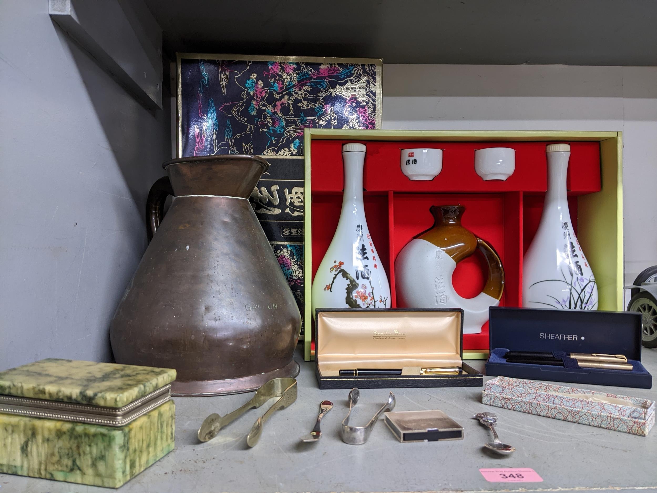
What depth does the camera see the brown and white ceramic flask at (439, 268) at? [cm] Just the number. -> 86.0
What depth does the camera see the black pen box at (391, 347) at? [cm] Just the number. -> 77.7
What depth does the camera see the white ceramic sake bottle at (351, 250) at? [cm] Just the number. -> 83.8
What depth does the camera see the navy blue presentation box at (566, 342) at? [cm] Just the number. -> 77.4
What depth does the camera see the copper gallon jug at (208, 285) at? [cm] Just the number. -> 68.5
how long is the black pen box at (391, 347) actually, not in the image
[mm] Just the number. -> 172
